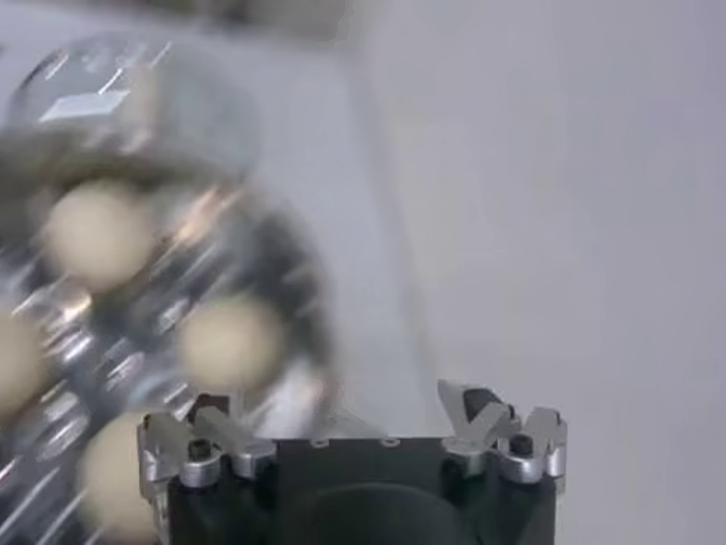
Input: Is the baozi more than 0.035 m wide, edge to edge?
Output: Yep
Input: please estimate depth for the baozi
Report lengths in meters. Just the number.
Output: 0.35
